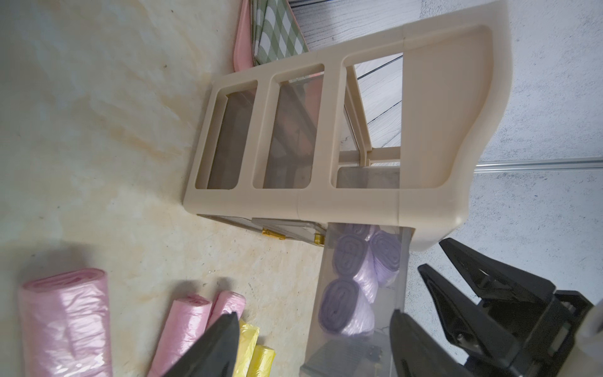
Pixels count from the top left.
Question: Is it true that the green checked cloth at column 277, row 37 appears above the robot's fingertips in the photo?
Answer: Yes.

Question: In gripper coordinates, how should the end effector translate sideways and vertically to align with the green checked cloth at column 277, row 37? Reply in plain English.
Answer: It's 5.2 cm left and 15.6 cm up.

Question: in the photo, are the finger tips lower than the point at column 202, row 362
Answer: No.

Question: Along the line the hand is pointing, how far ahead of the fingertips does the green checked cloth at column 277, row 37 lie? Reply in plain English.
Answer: 37.8 cm from the fingertips.

